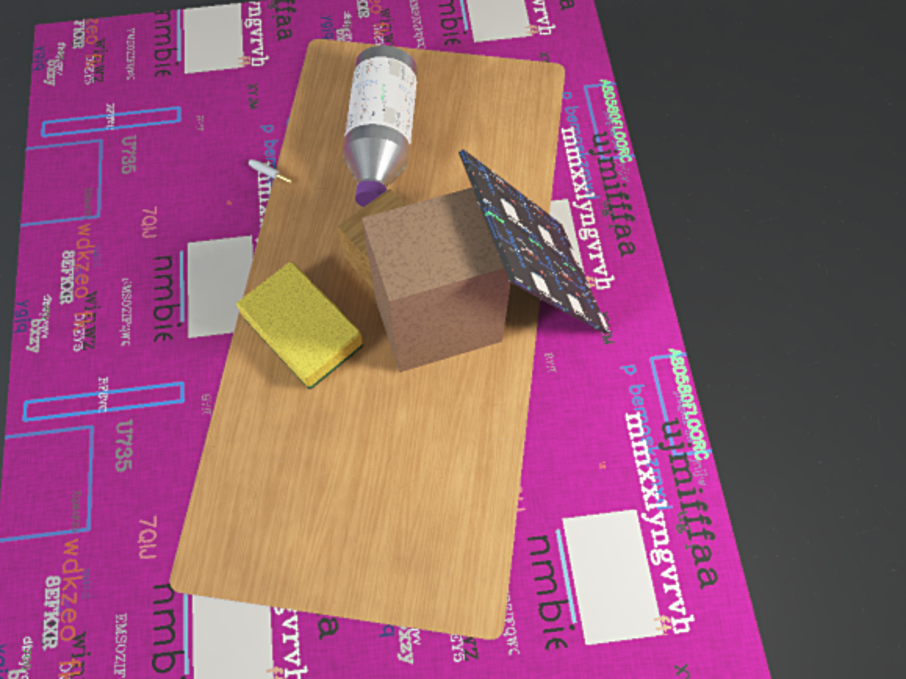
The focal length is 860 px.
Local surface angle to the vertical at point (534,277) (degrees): 33 deg
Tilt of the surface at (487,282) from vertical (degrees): 0 deg
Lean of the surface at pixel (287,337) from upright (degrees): 90 deg
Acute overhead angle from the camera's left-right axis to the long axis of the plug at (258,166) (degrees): 29 deg
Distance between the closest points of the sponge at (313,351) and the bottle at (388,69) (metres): 0.09m
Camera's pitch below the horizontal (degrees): 66 deg
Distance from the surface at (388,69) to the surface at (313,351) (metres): 0.30m
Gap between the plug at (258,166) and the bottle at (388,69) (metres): 0.06m
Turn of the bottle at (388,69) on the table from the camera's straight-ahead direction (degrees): 3 deg
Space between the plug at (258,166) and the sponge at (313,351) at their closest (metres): 0.11m
